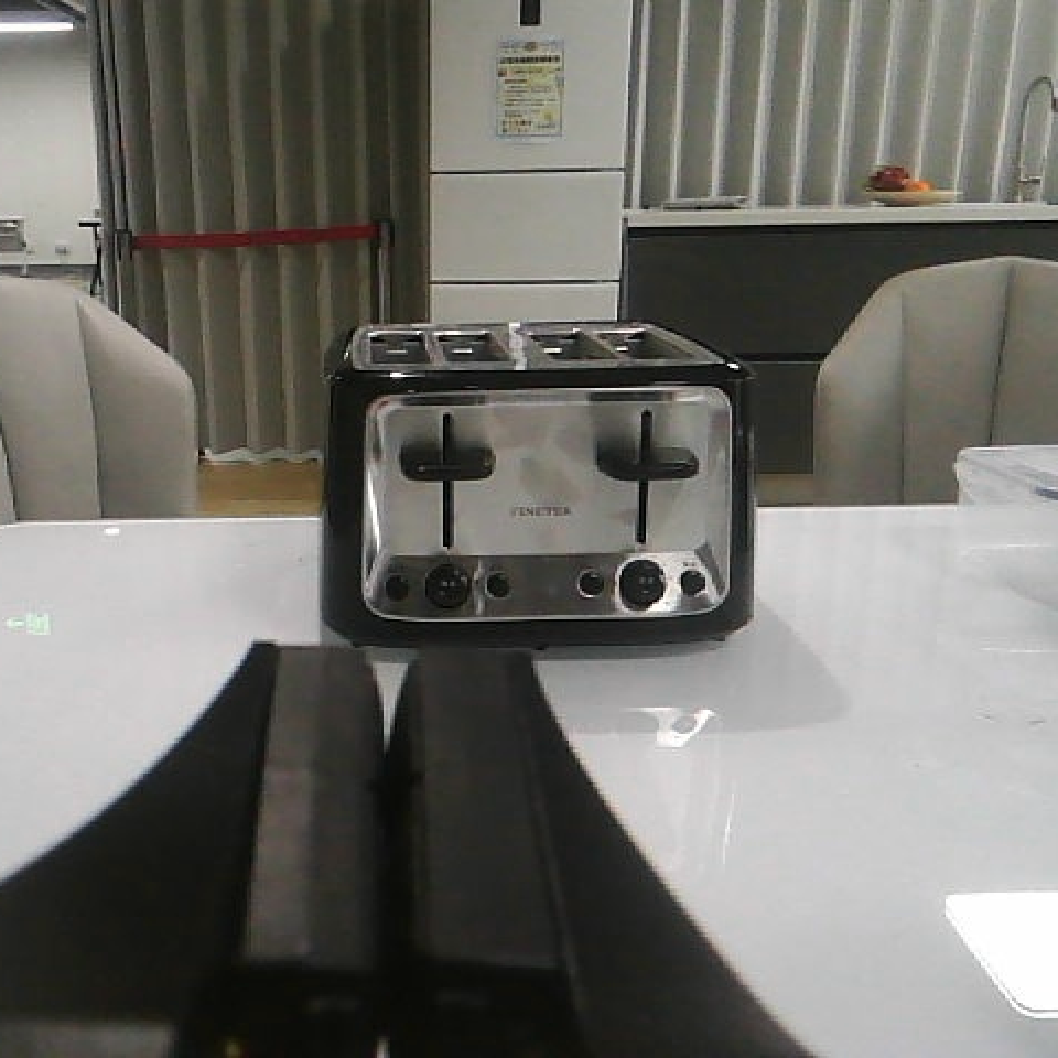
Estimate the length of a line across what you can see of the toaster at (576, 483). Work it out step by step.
Real size ≈ 24.7 cm
Edge pixels: (325, 483), (750, 483)
Size in the image = 750 − 325 = 425 px
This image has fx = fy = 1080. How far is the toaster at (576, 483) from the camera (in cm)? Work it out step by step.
Distance = focal length × real size ÷ size in the image = 1080 × 24.7 ÷ 425 = 62.8 cm
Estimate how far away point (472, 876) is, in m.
0.08
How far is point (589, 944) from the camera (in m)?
0.07
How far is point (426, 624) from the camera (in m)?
0.64
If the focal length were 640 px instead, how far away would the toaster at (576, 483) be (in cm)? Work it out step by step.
Distance = focal length × real size ÷ size in the image = 640 × 24.7 ÷ 425 = 37.2 cm
